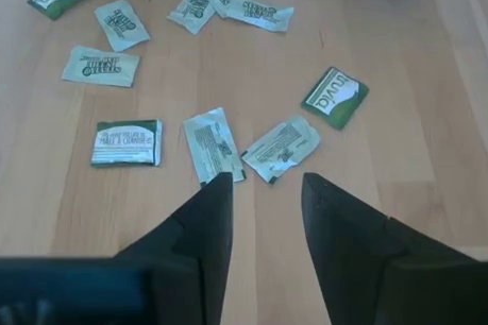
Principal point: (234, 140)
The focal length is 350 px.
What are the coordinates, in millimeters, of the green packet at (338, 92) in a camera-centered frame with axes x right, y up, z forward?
90, 39, 296
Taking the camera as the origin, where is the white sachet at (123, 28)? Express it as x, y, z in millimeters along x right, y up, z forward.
-103, 103, 322
